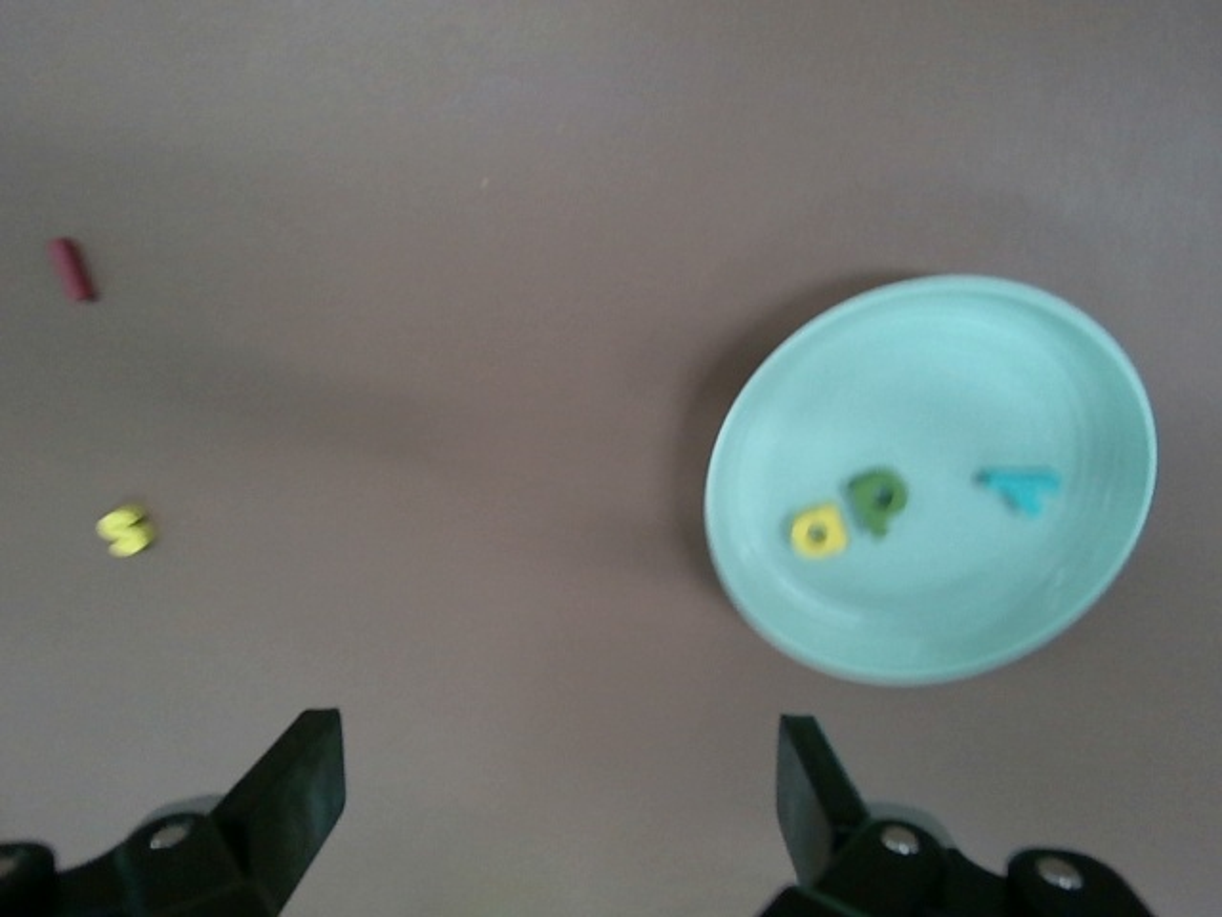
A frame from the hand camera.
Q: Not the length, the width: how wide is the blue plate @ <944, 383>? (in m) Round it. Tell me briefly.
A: About 0.20m.
